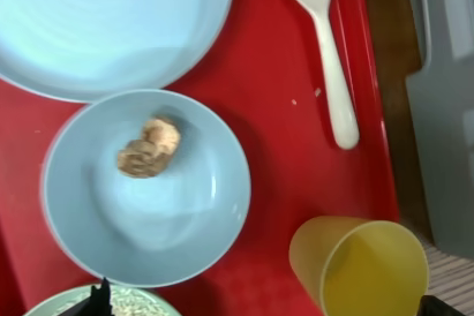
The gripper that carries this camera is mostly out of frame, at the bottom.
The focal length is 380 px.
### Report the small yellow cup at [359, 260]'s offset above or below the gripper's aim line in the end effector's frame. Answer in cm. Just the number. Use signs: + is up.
-10.1

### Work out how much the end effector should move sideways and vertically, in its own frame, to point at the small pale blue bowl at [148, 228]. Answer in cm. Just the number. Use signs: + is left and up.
[+8.2, -7.2]

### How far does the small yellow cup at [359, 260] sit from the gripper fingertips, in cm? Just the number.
19.6

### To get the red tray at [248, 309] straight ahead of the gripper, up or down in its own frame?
down

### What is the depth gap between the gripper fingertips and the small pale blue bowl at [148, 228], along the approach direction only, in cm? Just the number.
14.9

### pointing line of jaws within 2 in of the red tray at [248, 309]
Nope

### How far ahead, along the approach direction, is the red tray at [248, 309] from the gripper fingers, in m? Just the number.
0.149

